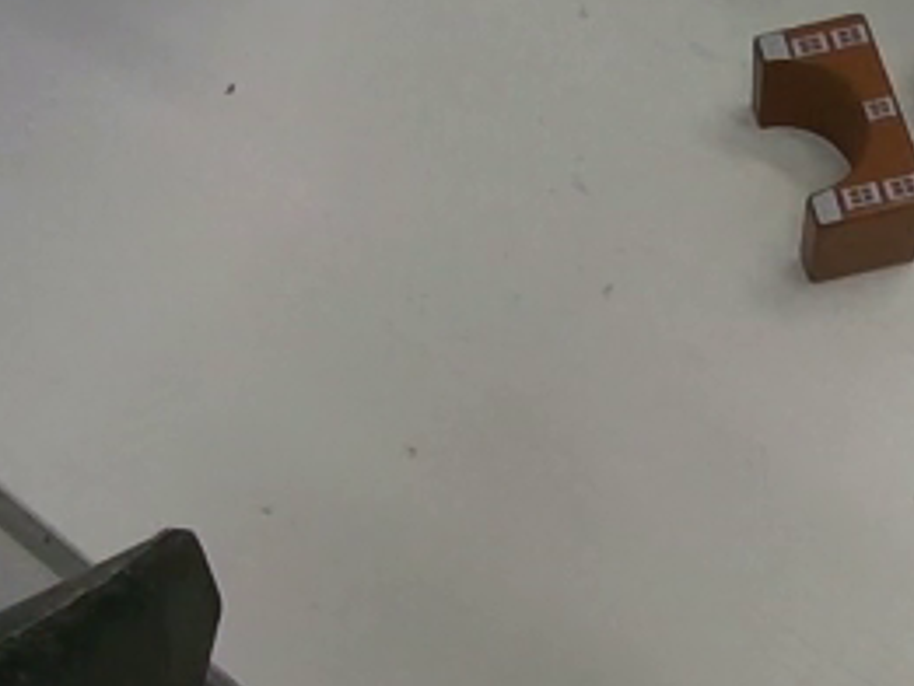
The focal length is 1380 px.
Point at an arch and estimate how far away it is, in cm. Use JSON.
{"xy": [842, 145], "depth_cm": 36.8}
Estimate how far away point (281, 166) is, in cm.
37.9
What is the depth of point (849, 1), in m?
0.39
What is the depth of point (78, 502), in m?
0.34
